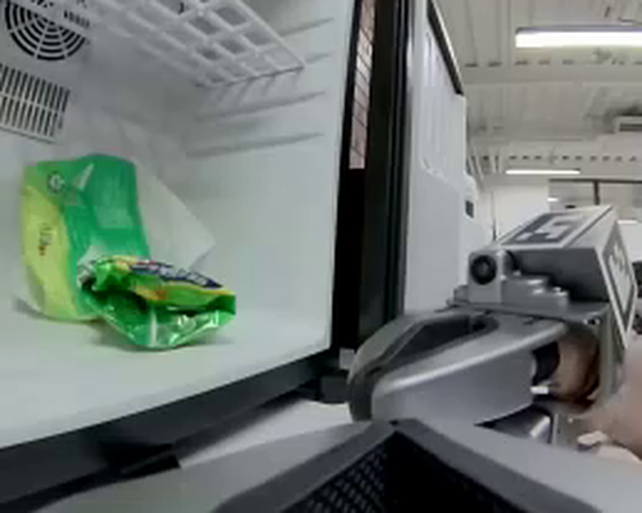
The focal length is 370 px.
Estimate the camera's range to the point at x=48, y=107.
27.4 cm
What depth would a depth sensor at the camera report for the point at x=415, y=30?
31.7 cm
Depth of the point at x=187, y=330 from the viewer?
24.8 cm
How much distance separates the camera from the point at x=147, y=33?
27.6 cm
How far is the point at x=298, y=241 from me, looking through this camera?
31.8 cm
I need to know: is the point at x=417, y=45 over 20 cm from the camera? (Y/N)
Y
